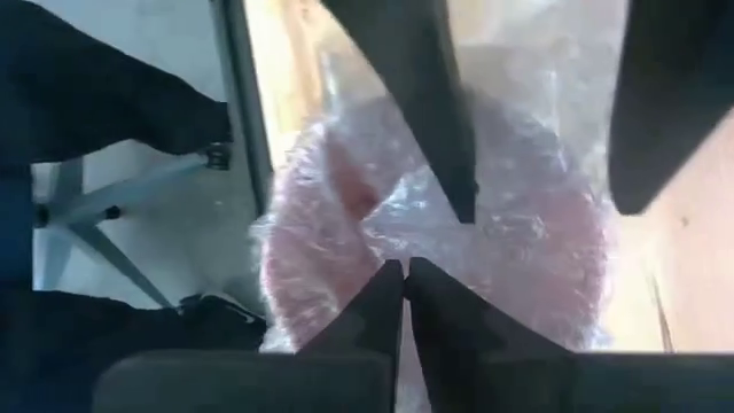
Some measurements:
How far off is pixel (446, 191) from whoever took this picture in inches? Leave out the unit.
3.8

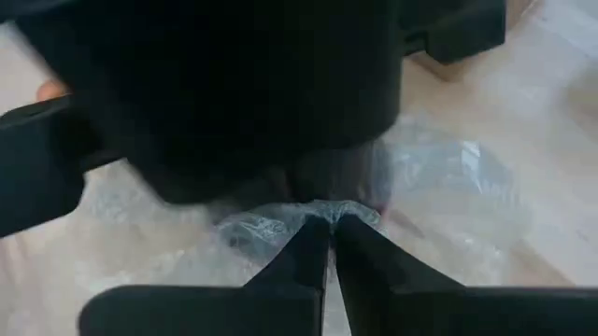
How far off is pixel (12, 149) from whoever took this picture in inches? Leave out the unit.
3.2

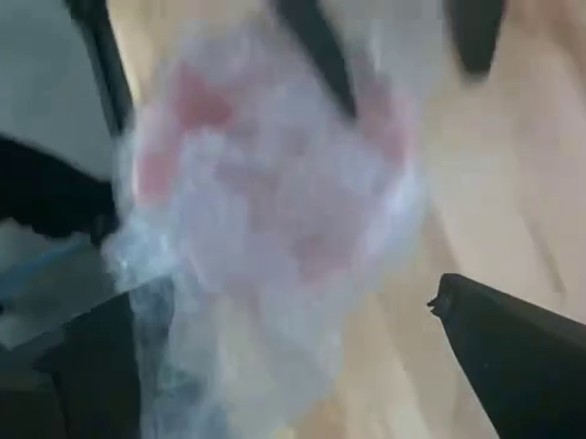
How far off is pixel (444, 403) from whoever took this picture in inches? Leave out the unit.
7.8

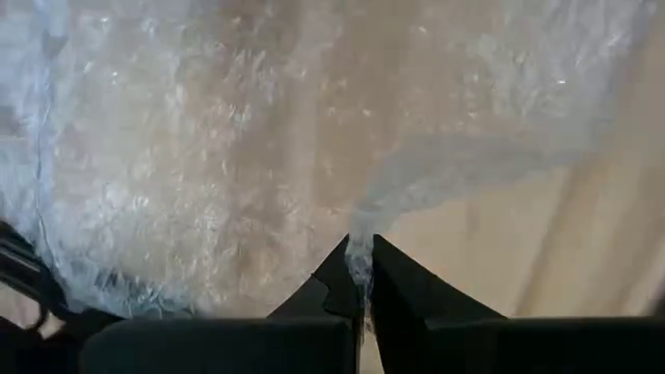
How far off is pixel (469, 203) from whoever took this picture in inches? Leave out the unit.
6.9

